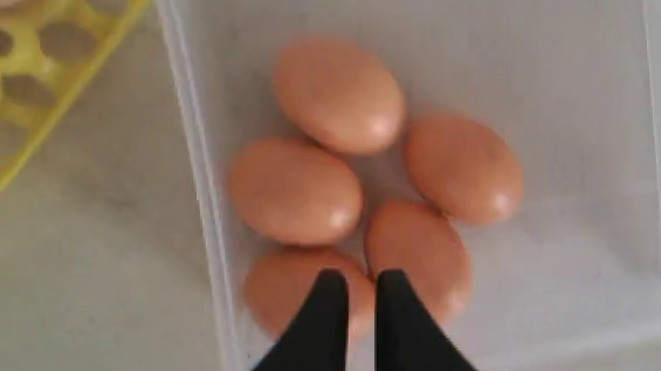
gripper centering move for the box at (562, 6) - right 10.0 cm; up 4.0 cm
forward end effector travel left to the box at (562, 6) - 20.4 cm
